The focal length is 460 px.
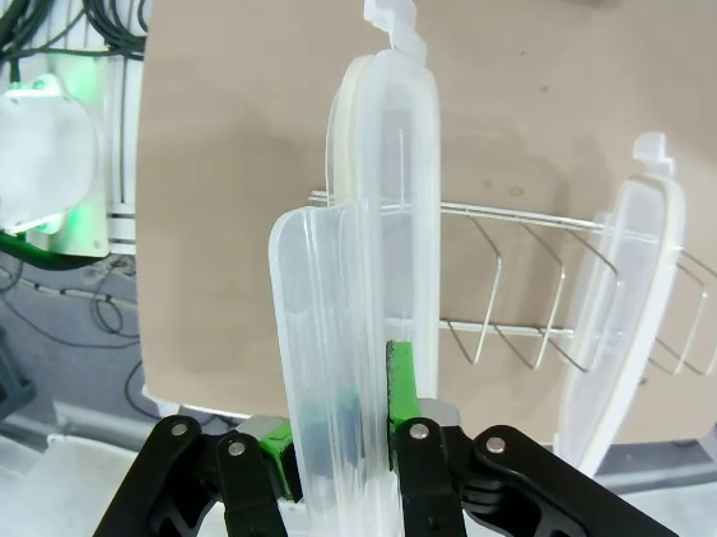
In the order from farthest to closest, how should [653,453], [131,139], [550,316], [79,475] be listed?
[653,453], [79,475], [131,139], [550,316]

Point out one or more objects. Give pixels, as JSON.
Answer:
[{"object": "lid", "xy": [382, 210]}, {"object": "wire rack", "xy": [511, 261]}]

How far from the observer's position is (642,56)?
284 millimetres

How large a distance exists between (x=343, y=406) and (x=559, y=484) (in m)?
0.06

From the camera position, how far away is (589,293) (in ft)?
1.08

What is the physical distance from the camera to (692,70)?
283mm

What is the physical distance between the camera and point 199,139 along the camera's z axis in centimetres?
31.7

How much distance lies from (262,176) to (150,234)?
0.342ft

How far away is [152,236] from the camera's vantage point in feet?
1.12

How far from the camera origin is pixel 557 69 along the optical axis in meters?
0.29

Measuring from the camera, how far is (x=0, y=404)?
132.0cm

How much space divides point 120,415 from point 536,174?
161.8 centimetres

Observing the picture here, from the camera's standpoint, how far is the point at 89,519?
116.4cm

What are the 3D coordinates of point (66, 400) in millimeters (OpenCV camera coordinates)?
(-1095, 490, 1448)

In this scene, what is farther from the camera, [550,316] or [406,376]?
[550,316]

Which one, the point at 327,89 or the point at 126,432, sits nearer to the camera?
the point at 327,89

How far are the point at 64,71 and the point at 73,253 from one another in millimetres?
220

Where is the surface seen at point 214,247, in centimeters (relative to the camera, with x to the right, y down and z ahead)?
(-11.0, -1.6, 34.3)
